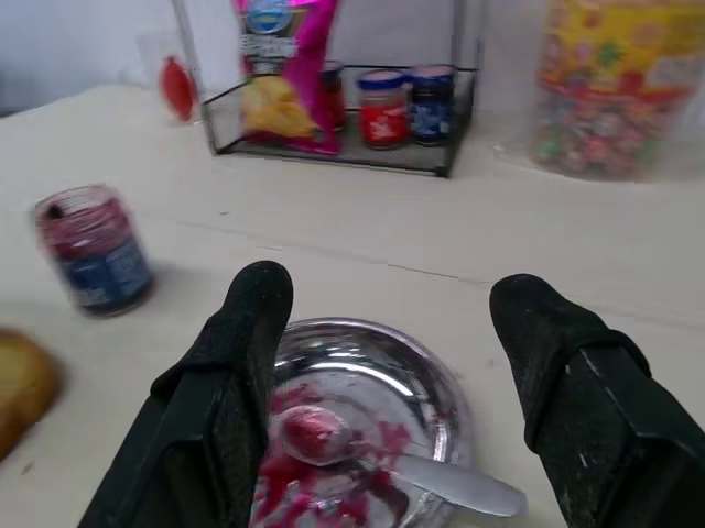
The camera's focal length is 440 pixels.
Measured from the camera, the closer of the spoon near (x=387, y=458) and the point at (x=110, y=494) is the point at (x=110, y=494).
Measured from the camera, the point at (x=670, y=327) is 27 cm away.
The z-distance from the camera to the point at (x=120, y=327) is 30 cm.
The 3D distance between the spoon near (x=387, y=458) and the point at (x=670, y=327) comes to 21 cm.
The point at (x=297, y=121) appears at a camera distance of 50 cm.
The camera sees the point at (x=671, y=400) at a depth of 6 cm.
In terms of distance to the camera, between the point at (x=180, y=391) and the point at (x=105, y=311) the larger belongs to the point at (x=105, y=311).
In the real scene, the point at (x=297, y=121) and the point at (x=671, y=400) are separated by 49 cm, point to point.
